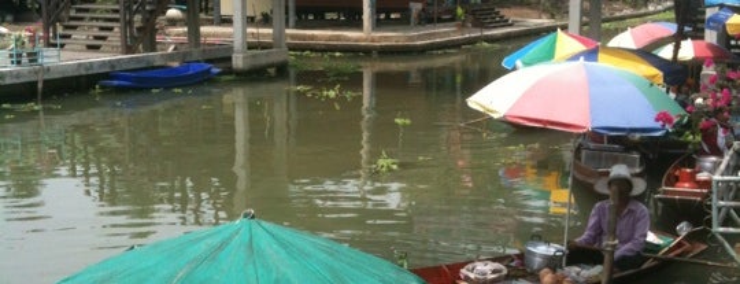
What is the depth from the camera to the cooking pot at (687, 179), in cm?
985.2
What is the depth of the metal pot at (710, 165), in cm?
1046.9
